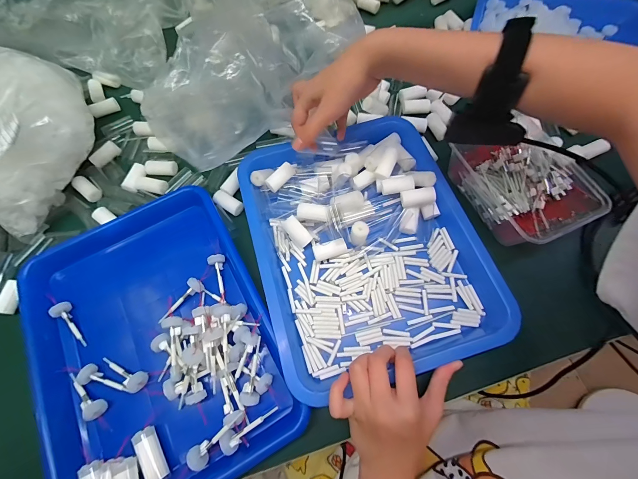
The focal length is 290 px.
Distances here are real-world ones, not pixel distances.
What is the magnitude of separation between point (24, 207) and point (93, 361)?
0.219 m

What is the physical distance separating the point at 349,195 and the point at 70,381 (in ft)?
1.268

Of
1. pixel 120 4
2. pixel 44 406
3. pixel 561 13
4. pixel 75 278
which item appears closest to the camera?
pixel 44 406

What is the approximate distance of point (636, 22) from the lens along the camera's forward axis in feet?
1.626

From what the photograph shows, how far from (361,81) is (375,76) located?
1.4cm

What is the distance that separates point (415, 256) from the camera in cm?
36.7

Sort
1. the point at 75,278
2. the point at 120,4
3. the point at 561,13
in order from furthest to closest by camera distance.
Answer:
the point at 120,4 > the point at 561,13 > the point at 75,278

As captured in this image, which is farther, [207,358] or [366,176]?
[366,176]

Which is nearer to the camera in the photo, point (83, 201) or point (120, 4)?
point (83, 201)

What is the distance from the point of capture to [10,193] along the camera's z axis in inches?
14.06

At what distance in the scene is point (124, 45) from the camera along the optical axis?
509 mm

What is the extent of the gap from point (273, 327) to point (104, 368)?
201mm

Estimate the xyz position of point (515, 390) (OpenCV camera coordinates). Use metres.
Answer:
(0.325, 0.251, 0.476)

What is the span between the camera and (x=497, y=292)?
1.059 ft

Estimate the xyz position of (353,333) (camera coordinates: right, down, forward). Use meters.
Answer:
(0.040, 0.109, 0.333)

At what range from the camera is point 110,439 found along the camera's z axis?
0.984 feet

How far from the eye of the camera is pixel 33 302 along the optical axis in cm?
34.3

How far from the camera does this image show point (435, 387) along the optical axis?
11.36 inches

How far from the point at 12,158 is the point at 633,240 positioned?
0.619 metres

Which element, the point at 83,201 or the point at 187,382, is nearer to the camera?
the point at 187,382

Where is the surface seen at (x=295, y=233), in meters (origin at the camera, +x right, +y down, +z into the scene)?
(-0.030, -0.008, 0.369)

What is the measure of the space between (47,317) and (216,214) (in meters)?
0.231

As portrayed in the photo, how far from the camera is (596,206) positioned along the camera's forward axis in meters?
0.329
